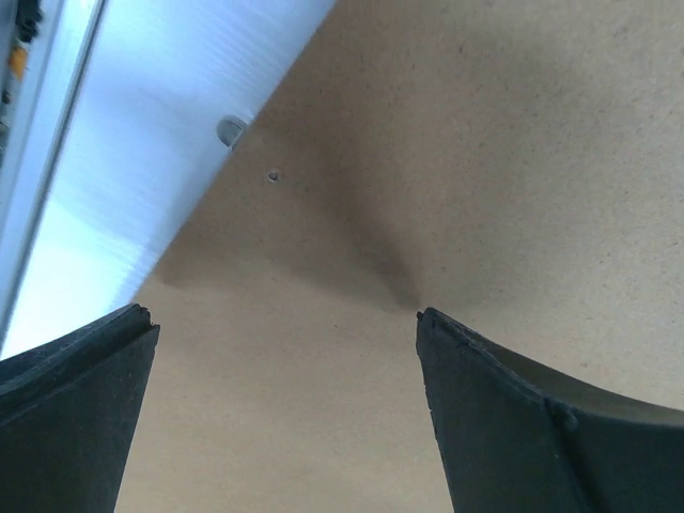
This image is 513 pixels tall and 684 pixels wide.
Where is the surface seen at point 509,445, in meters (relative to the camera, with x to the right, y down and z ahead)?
(0.030, 0.034, 0.086)

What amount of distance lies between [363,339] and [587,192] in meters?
0.084

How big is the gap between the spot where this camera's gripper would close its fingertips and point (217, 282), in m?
0.028

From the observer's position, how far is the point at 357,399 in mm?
191

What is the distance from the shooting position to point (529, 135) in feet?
0.403

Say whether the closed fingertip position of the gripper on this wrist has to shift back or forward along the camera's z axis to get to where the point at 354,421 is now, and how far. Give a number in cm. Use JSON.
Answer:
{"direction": "forward", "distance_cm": 5.1}

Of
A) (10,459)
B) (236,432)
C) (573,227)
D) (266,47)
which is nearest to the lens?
(10,459)

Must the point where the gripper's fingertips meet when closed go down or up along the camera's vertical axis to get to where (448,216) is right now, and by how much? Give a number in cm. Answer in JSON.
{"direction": "up", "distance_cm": 3.0}

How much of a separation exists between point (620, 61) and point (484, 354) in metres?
0.074

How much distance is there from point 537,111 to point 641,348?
0.095m

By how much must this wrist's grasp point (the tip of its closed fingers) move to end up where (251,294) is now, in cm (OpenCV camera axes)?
(-1.2, -0.5, 1.3)

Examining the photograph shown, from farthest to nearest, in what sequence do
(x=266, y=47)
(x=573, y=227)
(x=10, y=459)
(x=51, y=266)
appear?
1. (x=51, y=266)
2. (x=573, y=227)
3. (x=266, y=47)
4. (x=10, y=459)

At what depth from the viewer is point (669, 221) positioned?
135 millimetres

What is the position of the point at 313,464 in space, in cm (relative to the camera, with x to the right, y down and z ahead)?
(-1.4, 10.1, 22.3)

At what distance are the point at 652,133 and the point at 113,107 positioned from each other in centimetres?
14.1

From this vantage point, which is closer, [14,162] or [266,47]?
[266,47]

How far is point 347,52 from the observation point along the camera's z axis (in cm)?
11.2

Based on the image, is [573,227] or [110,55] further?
[573,227]

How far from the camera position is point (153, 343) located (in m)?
0.146

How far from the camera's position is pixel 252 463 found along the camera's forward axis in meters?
0.227

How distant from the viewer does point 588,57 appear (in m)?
0.111

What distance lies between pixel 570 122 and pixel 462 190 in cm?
3.0

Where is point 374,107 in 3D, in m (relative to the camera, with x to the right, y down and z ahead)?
(0.008, -0.038, 0.120)

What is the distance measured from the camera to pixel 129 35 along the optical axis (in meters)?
0.113

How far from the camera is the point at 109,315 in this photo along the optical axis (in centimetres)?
12.4

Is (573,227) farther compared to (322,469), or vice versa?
(322,469)

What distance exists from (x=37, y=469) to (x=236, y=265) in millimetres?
85
